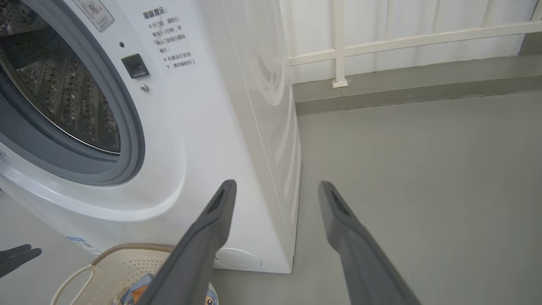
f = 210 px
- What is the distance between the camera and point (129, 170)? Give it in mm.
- Approx. 308 mm.
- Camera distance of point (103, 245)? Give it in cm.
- Approx. 49.0 cm.
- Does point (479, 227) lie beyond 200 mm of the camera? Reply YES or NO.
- YES.
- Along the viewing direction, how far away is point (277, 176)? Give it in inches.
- Approx. 13.5 in.
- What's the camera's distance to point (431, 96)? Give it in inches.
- Approx. 31.3 in.
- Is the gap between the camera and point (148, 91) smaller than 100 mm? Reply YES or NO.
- NO.
